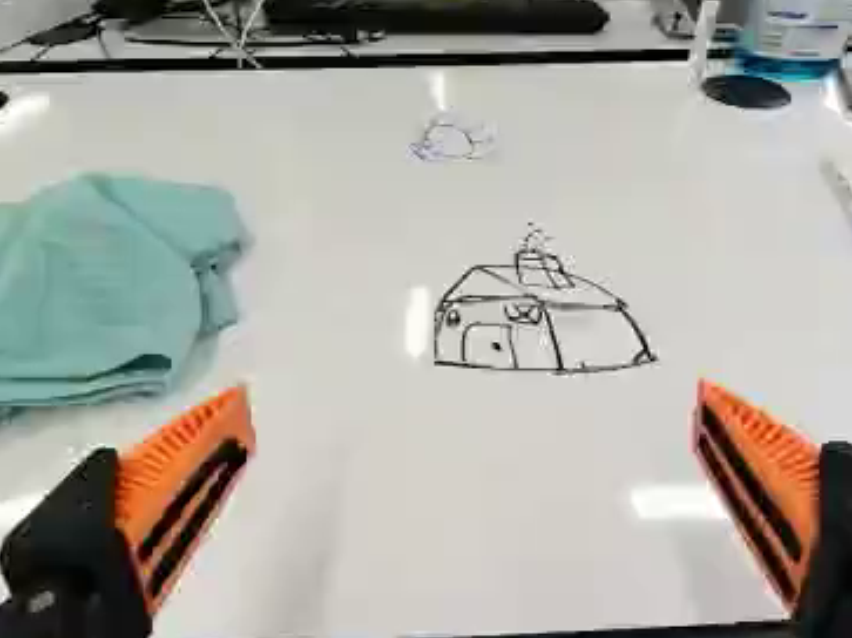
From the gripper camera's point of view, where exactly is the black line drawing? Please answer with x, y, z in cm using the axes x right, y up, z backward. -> (4.5, -2.5, -33.7)
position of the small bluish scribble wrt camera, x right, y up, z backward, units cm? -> (-1.1, 13.2, -52.1)
